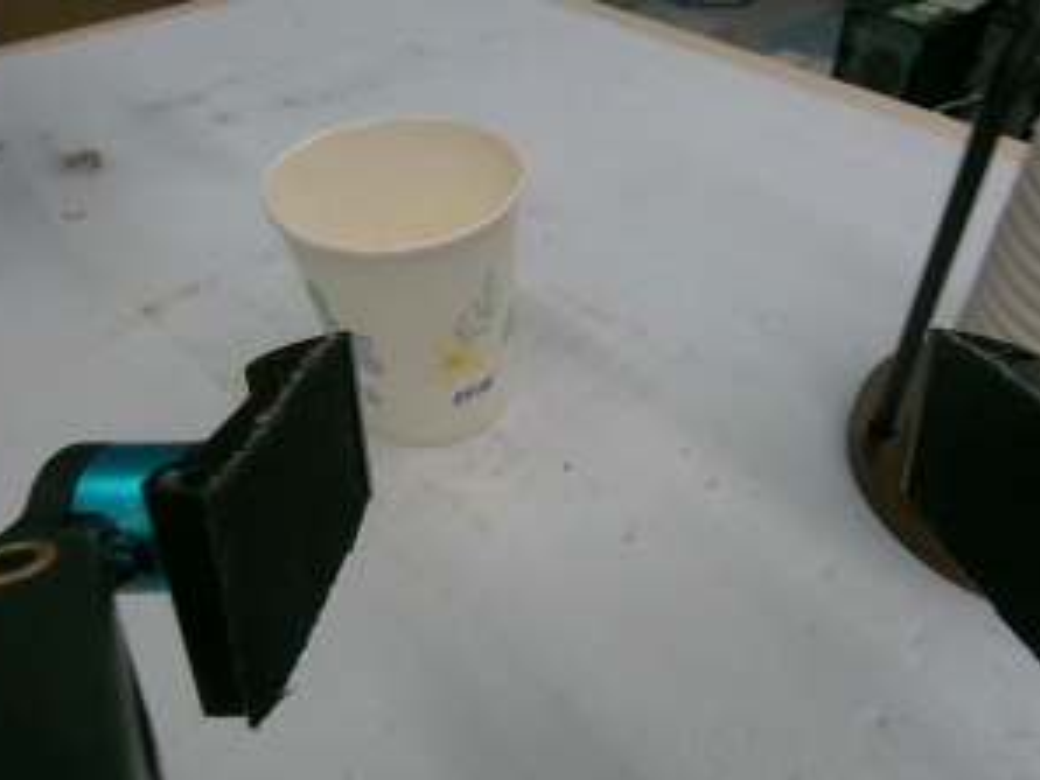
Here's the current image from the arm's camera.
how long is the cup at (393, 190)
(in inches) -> 3.9 inches
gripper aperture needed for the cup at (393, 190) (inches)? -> 2.2 inches
